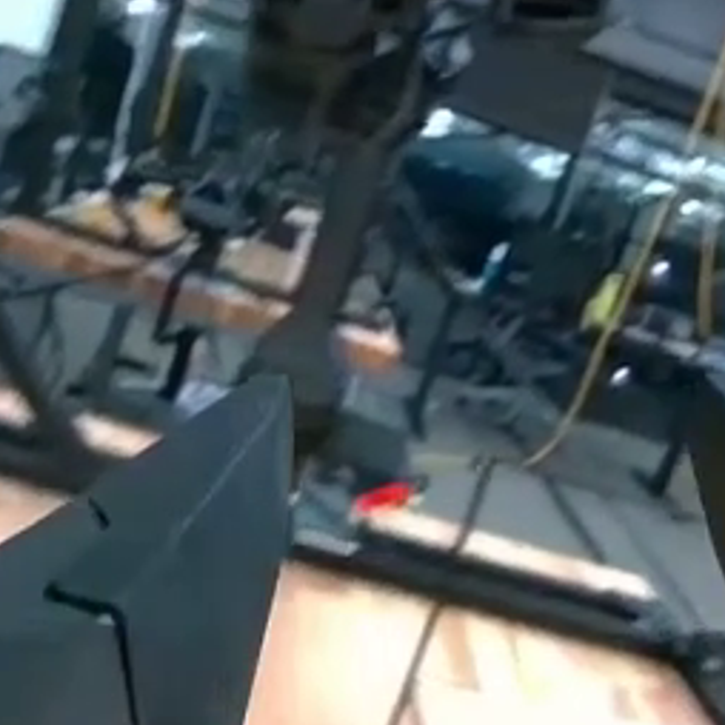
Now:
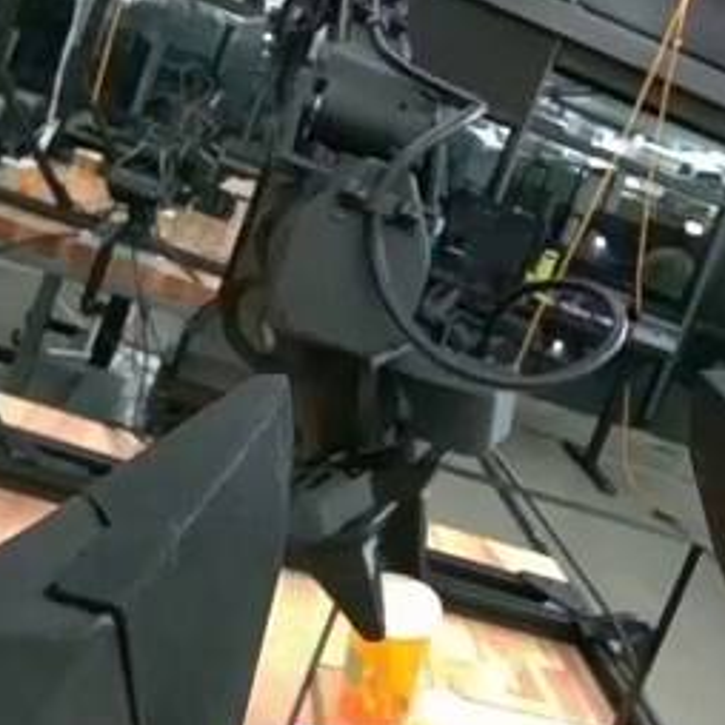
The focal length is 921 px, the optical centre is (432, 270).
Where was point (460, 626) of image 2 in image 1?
[550, 643]
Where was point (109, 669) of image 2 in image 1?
on the gripper
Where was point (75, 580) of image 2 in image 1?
on the gripper
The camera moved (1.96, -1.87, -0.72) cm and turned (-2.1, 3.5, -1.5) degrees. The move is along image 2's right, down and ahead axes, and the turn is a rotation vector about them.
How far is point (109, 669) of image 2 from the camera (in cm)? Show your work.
Match in image 1: it moves with the camera, so can't triangulate
Depth ≈ 5.6 cm
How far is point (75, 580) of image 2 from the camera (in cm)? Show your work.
Match in image 1: it moves with the camera, so can't triangulate
Depth ≈ 6.0 cm
